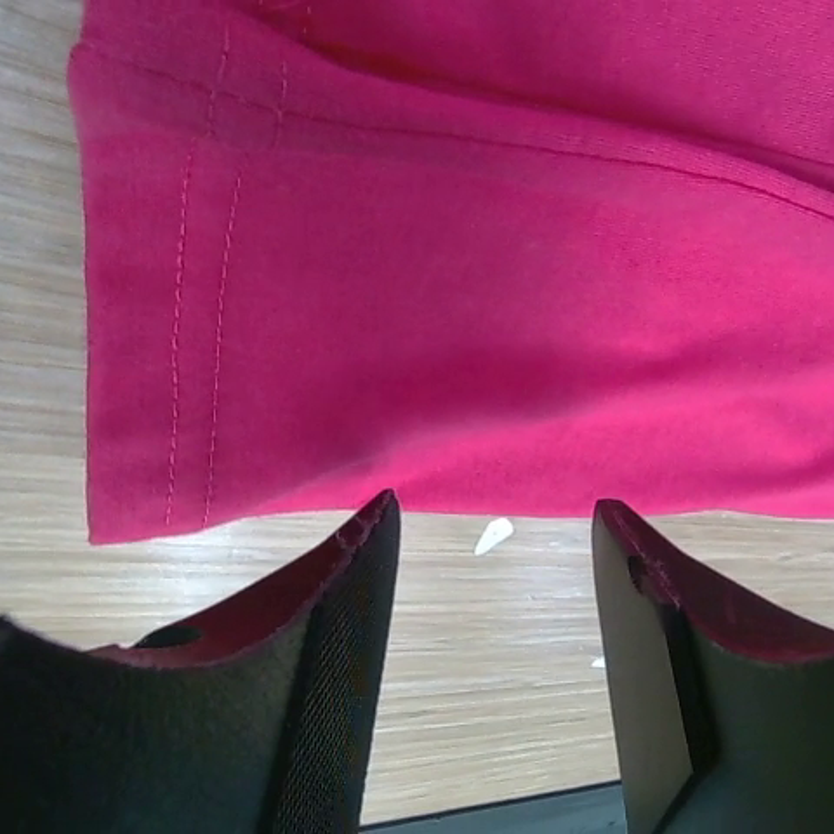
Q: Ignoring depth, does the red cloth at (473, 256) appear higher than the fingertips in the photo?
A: yes
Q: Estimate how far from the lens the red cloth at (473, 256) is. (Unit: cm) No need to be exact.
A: 13 cm
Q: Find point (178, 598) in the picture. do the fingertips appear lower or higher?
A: higher
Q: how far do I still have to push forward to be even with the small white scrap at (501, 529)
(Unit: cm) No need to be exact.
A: 2 cm
